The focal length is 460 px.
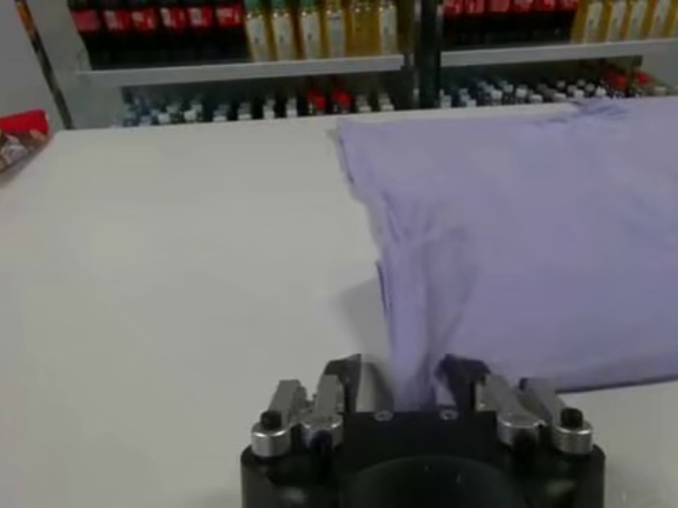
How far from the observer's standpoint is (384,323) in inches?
10.72

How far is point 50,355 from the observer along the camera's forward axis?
0.280 meters

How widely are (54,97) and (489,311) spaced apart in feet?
4.294

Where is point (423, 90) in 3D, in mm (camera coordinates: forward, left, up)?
(1260, -237, 456)

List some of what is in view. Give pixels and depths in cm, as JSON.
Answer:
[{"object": "shirt", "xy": [599, 235], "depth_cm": 32.2}]

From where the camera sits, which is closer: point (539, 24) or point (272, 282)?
point (272, 282)

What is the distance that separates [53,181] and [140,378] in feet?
1.017

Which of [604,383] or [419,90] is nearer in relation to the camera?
[604,383]

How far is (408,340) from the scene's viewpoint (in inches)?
9.76

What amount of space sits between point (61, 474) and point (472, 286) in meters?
0.238

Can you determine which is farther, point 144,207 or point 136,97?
point 136,97

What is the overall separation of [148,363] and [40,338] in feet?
0.255

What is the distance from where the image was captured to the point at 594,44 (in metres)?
1.308

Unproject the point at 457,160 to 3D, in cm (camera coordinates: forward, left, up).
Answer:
(44.1, -11.7, 9.1)

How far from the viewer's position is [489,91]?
1374mm

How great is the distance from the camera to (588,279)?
0.932ft

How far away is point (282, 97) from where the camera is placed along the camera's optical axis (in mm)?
1453

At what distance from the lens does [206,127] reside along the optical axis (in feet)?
1.876
